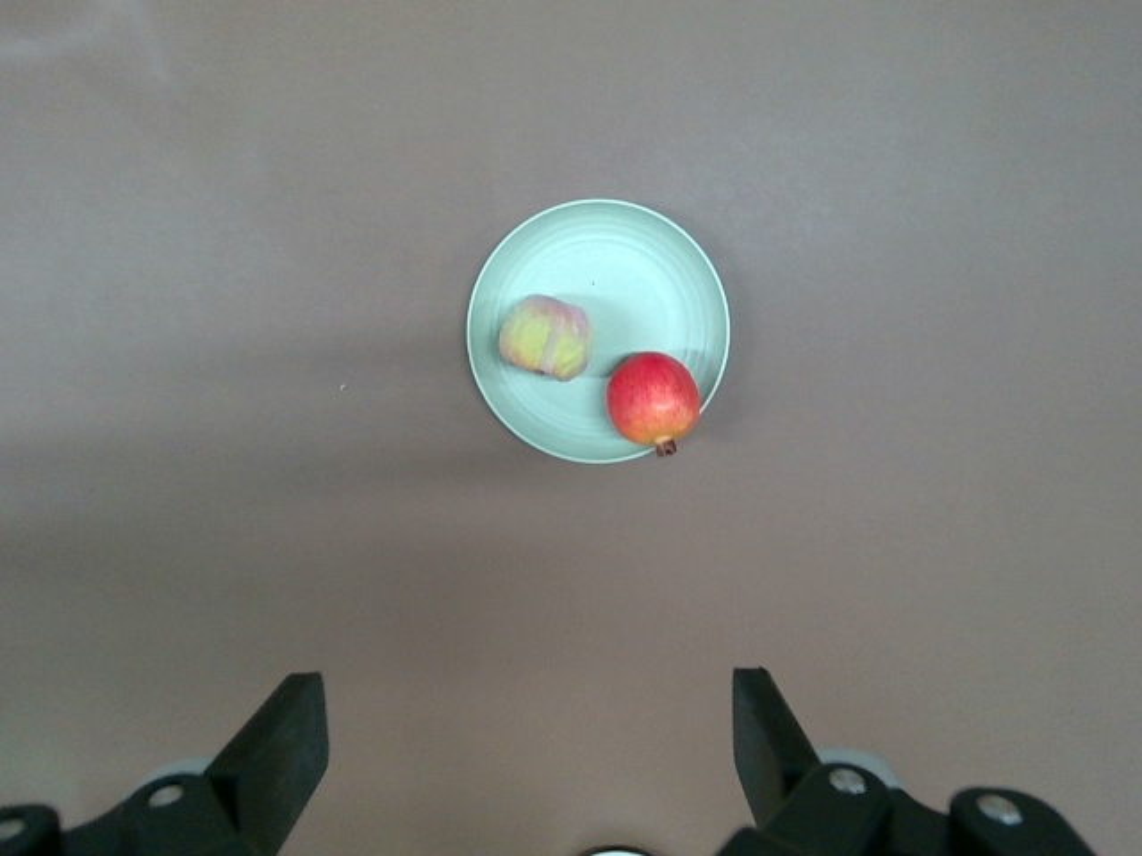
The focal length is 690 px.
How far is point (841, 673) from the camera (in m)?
0.678
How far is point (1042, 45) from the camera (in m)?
0.539
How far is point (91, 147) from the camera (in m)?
0.612
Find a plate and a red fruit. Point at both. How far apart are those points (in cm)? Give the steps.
Plate: pixel (609, 257), depth ≈ 60.1 cm
Red fruit: pixel (652, 391), depth ≈ 55.6 cm
Difference across the image ≈ 12.3 cm
Depth difference = 60.1 − 55.6 = 4.5 cm
Straight-line distance = √(difference across the image² + depth difference²) = √(12.3² + 4.5²) = 13.1 cm
